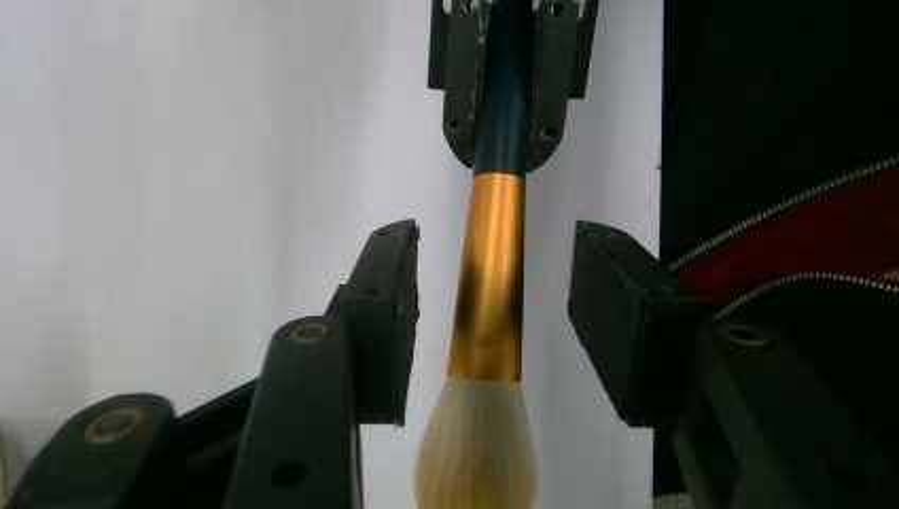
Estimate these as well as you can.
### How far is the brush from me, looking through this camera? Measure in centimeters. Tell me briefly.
About 9.1 centimeters from the camera.

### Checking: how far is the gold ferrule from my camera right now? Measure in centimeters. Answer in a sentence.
Its depth is about 9.8 centimeters.

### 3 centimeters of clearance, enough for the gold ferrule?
yes

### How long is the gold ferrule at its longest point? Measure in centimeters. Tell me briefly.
4.4 centimeters end to end.

